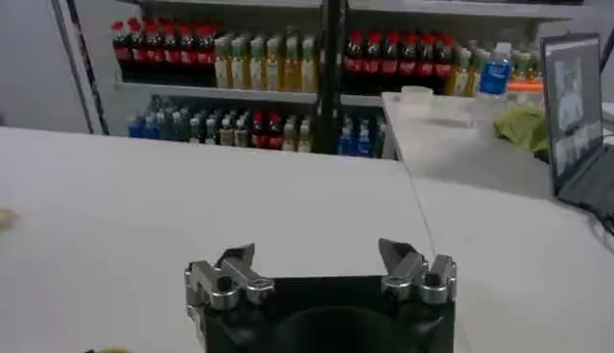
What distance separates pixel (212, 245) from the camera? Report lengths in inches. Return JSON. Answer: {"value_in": 15}
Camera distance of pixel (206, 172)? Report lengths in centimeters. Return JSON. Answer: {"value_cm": 55}
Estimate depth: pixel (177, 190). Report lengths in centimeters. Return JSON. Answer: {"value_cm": 49}
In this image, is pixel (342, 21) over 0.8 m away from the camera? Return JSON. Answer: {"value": true}
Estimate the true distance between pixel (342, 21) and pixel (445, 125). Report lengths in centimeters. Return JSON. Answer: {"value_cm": 56}
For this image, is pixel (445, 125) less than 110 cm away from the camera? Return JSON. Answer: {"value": true}
